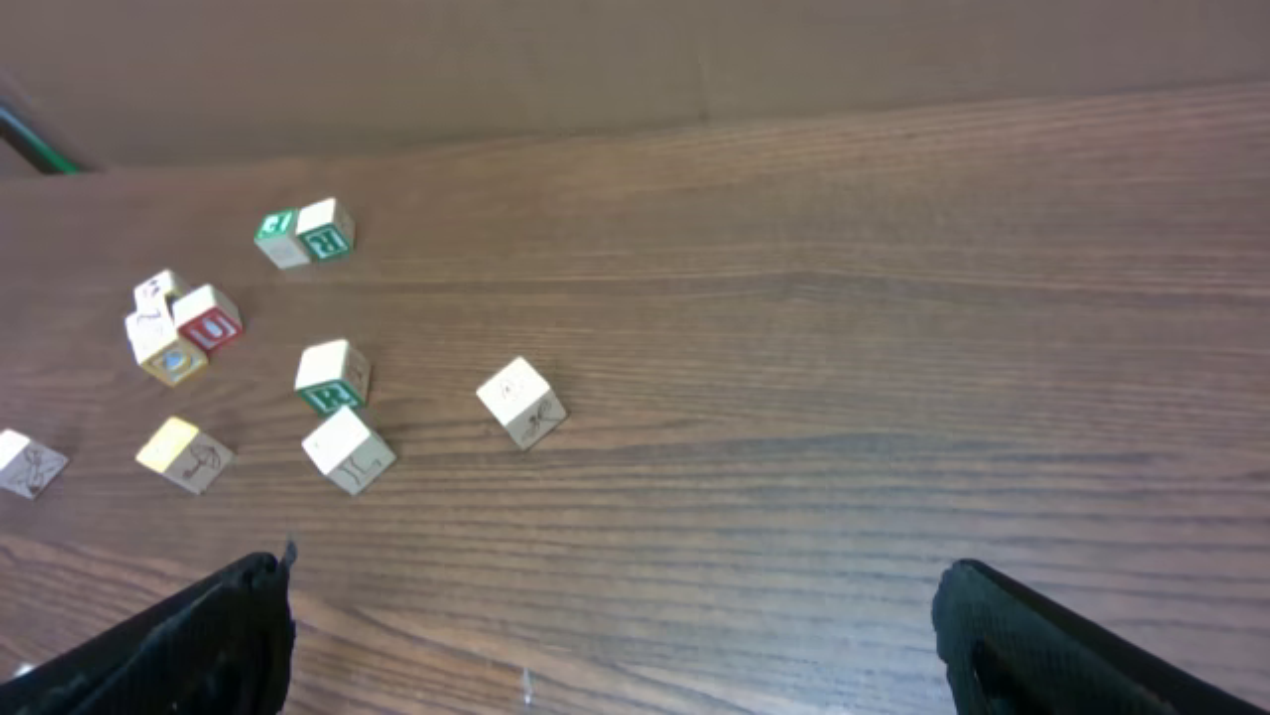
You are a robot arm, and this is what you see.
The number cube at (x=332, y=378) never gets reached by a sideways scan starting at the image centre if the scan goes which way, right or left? right
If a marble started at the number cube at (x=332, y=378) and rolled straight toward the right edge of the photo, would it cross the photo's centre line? yes
